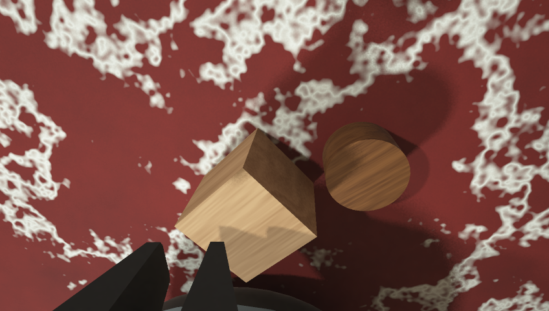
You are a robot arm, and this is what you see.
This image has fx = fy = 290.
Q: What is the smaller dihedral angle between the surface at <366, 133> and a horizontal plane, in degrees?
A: 90°.
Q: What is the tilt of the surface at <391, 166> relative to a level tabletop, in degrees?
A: 0°.
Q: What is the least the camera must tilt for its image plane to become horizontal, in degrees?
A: 26°.
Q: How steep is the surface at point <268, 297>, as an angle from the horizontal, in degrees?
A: 57°.
